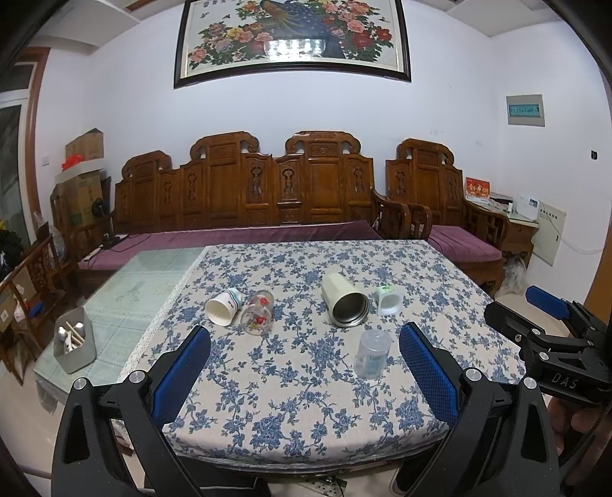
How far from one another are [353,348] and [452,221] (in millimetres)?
1634

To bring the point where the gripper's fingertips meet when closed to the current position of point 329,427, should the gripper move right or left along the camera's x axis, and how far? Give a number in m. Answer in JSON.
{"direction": "right", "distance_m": 0.037}

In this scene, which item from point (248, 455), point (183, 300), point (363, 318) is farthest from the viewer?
point (183, 300)

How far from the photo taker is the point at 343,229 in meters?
1.46

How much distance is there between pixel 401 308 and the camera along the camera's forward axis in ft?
1.77

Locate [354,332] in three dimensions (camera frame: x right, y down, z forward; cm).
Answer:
(10.8, 16.1, 50.0)

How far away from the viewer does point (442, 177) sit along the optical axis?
1531 mm

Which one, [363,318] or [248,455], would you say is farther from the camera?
[363,318]

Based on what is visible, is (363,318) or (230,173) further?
(230,173)

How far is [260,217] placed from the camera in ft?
5.19

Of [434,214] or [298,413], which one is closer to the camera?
[298,413]

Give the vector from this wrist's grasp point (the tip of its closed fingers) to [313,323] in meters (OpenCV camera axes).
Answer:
(0.018, 0.113, 0.399)

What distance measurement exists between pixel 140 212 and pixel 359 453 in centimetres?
201.2

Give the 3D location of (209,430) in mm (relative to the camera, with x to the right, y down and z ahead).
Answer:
(-151, 271, 277)

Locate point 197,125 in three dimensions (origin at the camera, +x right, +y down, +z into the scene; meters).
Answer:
(-0.793, -0.988, 1.393)

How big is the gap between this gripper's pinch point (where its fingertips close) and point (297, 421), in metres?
0.28

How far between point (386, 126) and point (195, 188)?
4.789 feet

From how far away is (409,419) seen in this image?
29.0 cm

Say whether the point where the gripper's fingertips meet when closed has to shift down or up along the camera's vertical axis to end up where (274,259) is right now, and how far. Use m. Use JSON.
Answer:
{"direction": "up", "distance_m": 0.037}

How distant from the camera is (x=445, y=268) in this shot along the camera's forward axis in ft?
2.47

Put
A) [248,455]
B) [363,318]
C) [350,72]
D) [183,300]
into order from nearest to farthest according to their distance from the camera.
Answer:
[248,455]
[363,318]
[183,300]
[350,72]

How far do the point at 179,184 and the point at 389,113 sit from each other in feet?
5.34

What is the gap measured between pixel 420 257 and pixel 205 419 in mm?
866

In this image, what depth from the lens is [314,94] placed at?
4.430 ft

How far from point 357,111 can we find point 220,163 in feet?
3.43

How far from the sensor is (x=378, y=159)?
1543 millimetres

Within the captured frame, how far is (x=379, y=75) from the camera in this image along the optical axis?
4.178ft
